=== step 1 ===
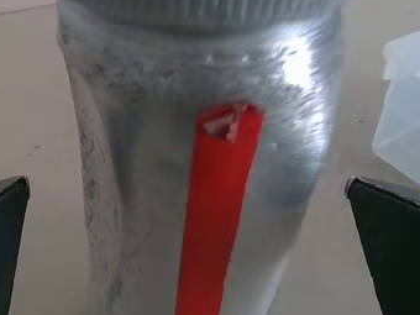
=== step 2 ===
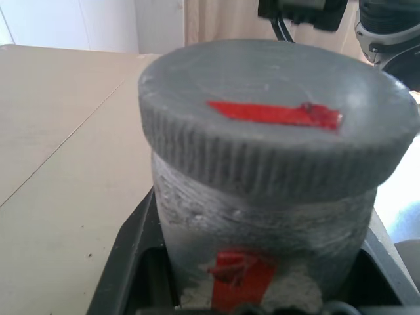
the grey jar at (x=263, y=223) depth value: 5.6 cm
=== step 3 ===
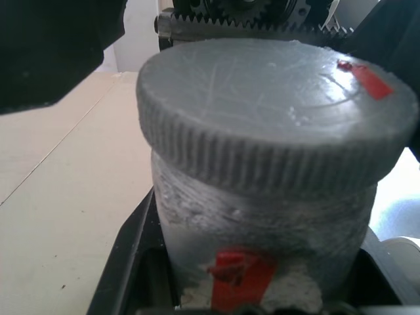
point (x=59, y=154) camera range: 35.1 cm
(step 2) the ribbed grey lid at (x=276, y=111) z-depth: 5.2 cm
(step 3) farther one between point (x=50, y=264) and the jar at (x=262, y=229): point (x=50, y=264)
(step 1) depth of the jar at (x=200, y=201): 8.4 cm
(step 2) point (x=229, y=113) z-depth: 5.1 cm
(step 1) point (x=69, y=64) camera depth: 8.2 cm
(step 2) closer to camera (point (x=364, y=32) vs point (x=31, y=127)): point (x=364, y=32)
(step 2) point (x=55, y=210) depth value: 25.4 cm
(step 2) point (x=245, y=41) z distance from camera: 8.1 cm
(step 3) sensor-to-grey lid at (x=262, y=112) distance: 5.1 cm
